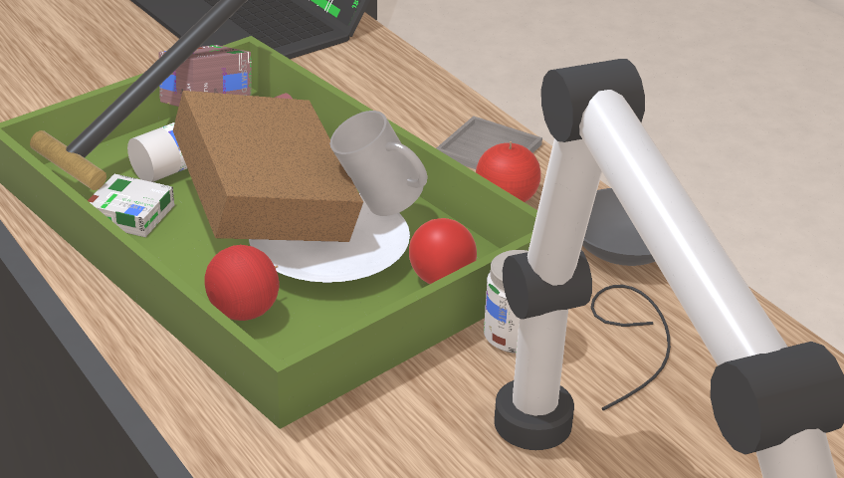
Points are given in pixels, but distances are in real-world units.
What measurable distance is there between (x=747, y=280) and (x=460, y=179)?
1.599m

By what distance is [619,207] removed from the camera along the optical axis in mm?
1723

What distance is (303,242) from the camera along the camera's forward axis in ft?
5.469

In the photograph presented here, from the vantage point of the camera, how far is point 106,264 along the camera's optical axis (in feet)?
5.242

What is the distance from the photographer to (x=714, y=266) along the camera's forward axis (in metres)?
0.971

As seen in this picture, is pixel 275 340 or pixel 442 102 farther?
pixel 442 102

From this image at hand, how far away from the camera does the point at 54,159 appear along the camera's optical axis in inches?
67.48

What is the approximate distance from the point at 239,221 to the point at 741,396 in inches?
31.66

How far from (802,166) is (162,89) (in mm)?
2120

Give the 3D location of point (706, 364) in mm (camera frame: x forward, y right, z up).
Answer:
(1513, 306, -136)

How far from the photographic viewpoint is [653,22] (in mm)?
4168

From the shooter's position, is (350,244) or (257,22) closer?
(350,244)

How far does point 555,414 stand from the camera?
138.9cm

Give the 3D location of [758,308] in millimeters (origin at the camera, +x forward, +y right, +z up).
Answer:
(946, 227, -47)

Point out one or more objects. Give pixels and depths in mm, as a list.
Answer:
- mug (378, 162): 1620 mm

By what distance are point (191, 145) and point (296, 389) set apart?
39.4 cm

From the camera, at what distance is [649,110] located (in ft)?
12.260

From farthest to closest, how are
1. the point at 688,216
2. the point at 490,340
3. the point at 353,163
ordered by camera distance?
1. the point at 353,163
2. the point at 490,340
3. the point at 688,216
